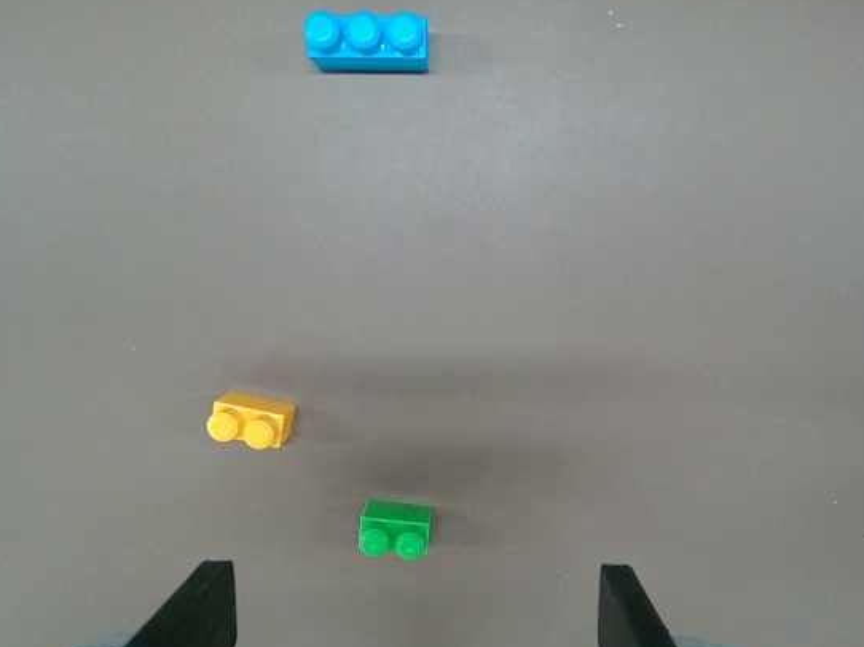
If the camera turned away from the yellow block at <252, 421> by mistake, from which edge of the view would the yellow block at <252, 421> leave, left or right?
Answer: left
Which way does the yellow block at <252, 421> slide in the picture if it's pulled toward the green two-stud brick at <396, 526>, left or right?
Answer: right
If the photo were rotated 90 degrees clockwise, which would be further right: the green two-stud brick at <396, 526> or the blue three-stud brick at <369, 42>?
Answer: the blue three-stud brick
